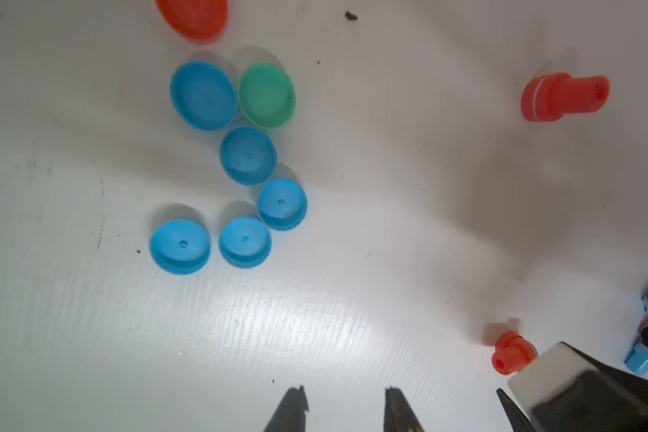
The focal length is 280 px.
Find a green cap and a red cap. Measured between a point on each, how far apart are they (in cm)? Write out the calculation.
Green cap: pixel (267, 94), depth ≈ 12.9 cm
Red cap: pixel (192, 16), depth ≈ 11.3 cm
Offset across the image ≈ 3.5 cm
Depth offset = 12.9 - 11.3 = 1.6 cm
Total distance = √(offset across the image² + depth offset²) = √(3.5² + 1.6²) = 3.8 cm
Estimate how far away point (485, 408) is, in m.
0.270
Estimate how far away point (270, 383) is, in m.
0.180
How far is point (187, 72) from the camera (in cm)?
11.6
